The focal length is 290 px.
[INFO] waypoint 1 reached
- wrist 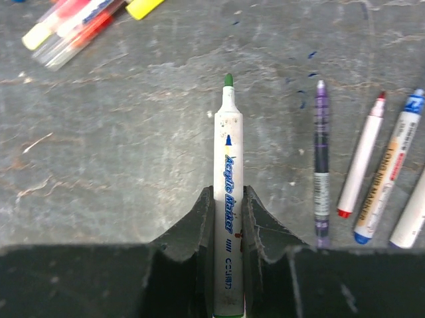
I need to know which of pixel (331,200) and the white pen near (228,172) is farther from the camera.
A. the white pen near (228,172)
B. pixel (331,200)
B
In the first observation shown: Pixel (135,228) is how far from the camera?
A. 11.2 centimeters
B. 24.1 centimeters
B
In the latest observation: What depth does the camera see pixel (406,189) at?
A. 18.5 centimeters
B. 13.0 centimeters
A
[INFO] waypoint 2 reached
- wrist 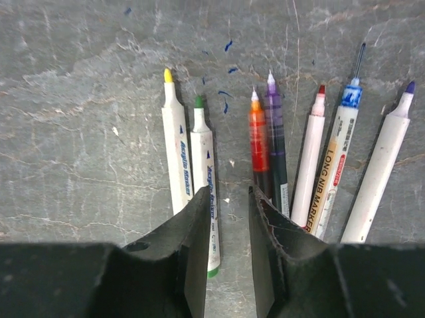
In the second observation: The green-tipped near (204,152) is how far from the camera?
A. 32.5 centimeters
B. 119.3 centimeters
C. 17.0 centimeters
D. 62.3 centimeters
C
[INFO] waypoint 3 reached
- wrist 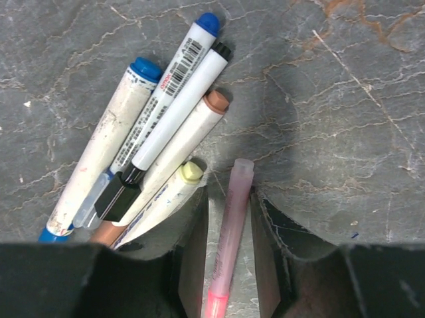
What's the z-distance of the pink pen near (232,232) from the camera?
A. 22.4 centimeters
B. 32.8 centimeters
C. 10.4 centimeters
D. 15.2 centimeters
D
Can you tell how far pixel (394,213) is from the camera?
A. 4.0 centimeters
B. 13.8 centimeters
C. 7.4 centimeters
B
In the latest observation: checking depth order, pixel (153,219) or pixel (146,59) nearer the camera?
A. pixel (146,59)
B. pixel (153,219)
A
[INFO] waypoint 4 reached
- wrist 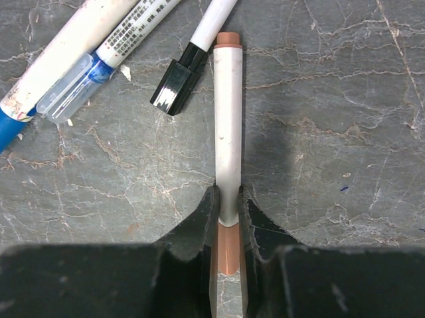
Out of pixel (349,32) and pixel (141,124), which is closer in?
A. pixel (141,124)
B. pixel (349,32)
B
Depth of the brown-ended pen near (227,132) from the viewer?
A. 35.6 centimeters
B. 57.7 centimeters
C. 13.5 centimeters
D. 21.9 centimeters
C
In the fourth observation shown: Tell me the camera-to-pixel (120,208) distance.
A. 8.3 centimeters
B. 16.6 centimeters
B
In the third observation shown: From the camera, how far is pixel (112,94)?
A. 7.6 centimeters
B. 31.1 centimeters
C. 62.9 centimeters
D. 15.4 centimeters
D
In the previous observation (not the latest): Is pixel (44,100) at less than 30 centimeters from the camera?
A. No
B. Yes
B
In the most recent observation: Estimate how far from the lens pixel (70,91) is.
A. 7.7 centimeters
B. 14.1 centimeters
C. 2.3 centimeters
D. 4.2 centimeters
B
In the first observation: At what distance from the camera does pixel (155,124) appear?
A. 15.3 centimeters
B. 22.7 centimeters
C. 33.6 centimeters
B
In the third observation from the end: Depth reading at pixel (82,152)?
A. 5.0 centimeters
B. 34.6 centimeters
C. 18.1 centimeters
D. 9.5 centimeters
C
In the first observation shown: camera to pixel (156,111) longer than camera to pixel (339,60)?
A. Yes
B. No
A
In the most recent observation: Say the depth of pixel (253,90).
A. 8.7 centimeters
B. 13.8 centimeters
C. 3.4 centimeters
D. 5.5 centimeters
B
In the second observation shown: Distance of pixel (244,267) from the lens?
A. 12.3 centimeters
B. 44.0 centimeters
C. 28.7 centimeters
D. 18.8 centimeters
D
